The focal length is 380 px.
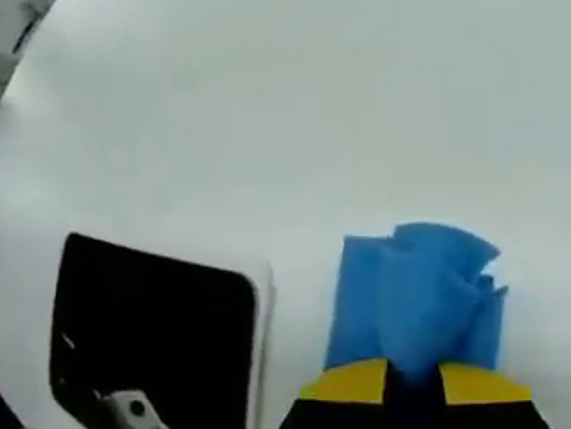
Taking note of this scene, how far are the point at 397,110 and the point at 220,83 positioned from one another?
14.6 centimetres

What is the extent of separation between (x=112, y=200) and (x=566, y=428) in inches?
13.88

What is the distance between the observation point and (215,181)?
0.257 metres

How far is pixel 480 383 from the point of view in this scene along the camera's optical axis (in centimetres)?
8.3

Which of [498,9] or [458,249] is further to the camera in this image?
[498,9]

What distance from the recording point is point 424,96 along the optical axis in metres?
0.207

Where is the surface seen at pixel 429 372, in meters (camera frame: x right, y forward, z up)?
(0.040, 0.099, -0.047)

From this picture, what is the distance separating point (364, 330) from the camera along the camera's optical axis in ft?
0.386

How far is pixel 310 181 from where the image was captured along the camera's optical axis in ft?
0.734

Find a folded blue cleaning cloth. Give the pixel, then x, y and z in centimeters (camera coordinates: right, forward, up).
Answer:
(415, 301), at (3.6, 10.2, -2.6)

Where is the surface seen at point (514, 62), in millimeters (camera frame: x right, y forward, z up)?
(136, 187, 95)

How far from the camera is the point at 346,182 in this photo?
0.213 metres

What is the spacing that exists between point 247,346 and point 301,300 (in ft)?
0.139

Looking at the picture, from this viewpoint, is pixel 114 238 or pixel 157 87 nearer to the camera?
pixel 114 238

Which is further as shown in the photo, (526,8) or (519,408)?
(526,8)

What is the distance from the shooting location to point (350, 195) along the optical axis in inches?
8.27

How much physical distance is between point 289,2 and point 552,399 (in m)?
0.336

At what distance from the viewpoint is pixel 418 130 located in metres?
0.203
